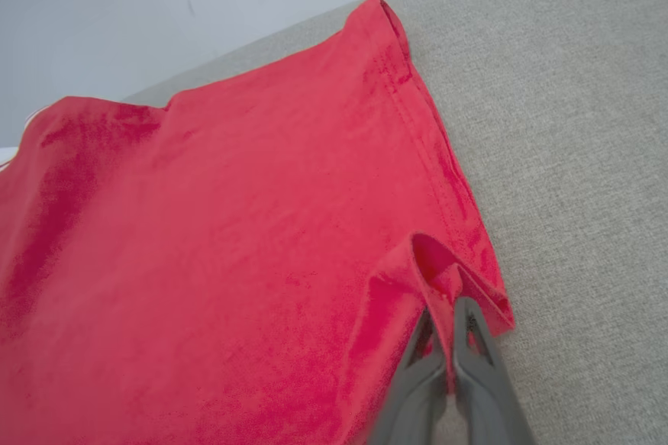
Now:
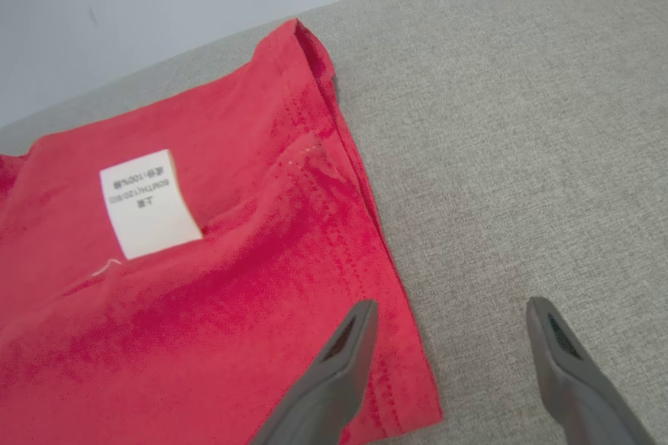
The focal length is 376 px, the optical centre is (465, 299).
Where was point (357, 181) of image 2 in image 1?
[429, 112]
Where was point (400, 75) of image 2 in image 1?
[460, 37]
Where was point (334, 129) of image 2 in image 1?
[410, 77]
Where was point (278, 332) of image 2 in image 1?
[372, 217]
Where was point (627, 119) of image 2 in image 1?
[648, 60]
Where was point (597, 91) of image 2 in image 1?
[624, 41]
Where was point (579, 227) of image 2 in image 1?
[603, 140]
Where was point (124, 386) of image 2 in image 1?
[262, 254]
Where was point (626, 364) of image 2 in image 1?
[636, 232]
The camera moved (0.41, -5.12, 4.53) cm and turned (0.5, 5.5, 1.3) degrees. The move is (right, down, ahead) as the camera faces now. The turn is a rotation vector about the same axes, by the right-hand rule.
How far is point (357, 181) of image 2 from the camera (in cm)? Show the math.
Same point in image 1: (429, 112)
Lens distortion: small
Without the rotation = (429, 112) rotated by (-0.5, -5.5, -1.3) degrees = (388, 115)
Parallax in y = 115 - 181 = -66 px
Pixels from centre = 115 - 299 = -184 px
Depth = (focal length * move down - pixels from centre * move ahead) / parallax = (376 * (-5.12) - (-184) * 4.53) / (-66) = (-1925.12 - (-833.52)) / (-66) = -1091.6 / (-66) = 16.5 cm
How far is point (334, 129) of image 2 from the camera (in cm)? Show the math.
Same point in image 1: (410, 77)
Lens distortion: small
Without the rotation = (410, 77) rotated by (-0.5, -5.5, -1.3) degrees = (368, 79)
Parallax in y = 79 - 129 = -50 px
Pixels from centre = 79 - 299 = -220 px
Depth = (focal length * move down - pixels from centre * move ahead) / parallax = (376 * (-5.12) - (-220) * 4.53) / (-50) = (-1925.12 - (-996.6)) / (-50) = -928.52 / (-50) = 18.6 cm
